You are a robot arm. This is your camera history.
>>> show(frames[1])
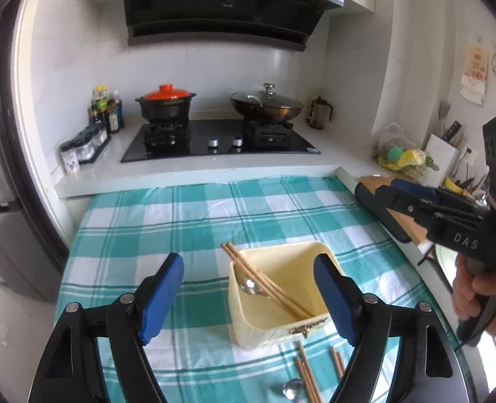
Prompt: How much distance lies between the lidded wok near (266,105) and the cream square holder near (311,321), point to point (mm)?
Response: 683 millimetres.

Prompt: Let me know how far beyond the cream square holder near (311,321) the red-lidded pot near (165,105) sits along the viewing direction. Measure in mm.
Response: 434 millimetres.

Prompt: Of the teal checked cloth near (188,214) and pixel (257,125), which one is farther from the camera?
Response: Pixel (257,125).

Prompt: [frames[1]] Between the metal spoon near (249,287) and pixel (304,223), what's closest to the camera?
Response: The metal spoon near (249,287).

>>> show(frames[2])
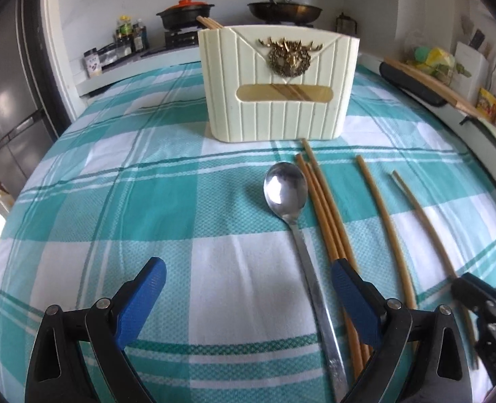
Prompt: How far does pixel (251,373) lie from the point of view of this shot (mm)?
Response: 85 millimetres.

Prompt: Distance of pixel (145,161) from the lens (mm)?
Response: 208 millimetres.

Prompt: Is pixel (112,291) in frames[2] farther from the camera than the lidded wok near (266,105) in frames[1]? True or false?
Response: False.

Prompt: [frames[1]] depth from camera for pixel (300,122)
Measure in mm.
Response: 1152 millimetres.

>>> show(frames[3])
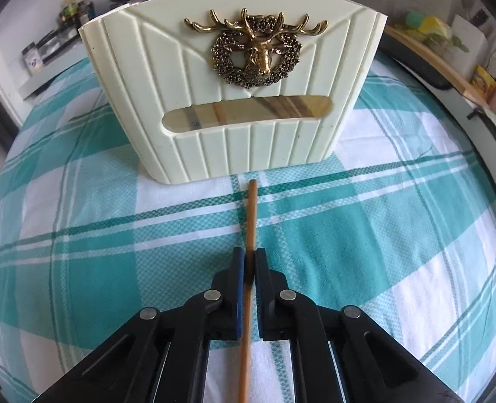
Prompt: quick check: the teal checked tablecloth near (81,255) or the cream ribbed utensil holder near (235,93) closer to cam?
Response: The cream ribbed utensil holder.

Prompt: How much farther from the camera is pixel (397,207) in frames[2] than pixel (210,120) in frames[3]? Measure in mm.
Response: 53 millimetres.

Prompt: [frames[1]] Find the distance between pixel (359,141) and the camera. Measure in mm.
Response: 857 millimetres.

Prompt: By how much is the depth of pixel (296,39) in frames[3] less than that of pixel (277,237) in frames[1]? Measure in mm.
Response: 419 millimetres.

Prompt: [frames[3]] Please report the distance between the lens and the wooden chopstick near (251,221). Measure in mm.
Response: 131 millimetres.

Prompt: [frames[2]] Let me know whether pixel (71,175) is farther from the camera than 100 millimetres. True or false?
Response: True.

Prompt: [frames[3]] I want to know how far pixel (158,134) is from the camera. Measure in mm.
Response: 102 millimetres.

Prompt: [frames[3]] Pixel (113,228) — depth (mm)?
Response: 130 millimetres.

